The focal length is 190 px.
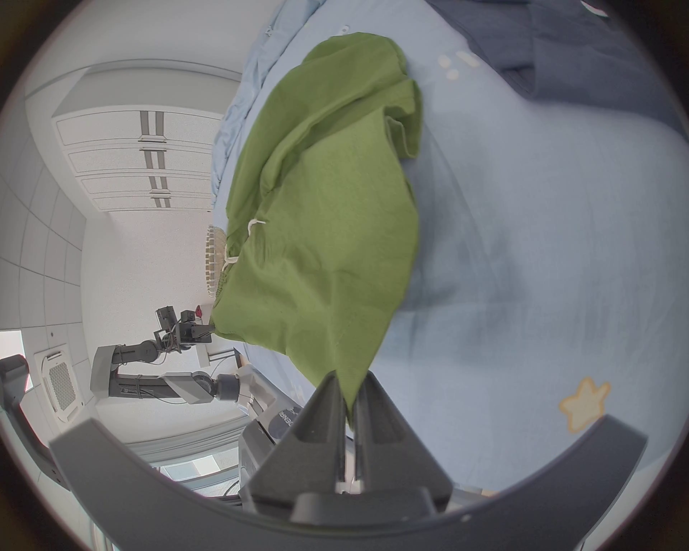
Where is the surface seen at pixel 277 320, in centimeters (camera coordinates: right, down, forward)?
(-9.1, 6.2, 24.7)

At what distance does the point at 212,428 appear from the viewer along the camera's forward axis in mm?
2323

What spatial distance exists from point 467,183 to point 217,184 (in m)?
1.332

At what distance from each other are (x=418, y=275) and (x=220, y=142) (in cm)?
109.6

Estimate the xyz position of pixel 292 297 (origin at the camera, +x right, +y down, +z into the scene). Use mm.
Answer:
(-61, 25, 215)

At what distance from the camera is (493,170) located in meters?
0.078

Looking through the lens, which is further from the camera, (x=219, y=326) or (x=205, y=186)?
(x=205, y=186)

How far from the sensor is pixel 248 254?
0.257m

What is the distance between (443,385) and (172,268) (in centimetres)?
302.6

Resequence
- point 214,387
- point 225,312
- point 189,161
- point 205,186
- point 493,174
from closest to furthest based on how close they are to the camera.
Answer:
point 493,174, point 225,312, point 214,387, point 189,161, point 205,186

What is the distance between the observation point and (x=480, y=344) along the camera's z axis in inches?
3.58

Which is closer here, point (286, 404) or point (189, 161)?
point (286, 404)

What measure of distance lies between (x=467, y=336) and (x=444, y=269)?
1.72 inches

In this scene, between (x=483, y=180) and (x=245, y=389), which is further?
(x=245, y=389)

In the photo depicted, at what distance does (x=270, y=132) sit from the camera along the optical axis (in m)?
0.200

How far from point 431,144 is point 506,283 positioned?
10.0 centimetres

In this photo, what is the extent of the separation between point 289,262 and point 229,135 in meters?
0.895

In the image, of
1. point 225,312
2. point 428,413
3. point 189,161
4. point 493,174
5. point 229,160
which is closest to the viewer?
point 493,174

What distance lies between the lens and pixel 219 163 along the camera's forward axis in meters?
0.795

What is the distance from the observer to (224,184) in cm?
80.2

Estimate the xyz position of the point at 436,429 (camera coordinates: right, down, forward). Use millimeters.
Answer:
(73, 120, 110)

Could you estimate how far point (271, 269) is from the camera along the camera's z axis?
0.226 m

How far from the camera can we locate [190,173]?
131.4 centimetres
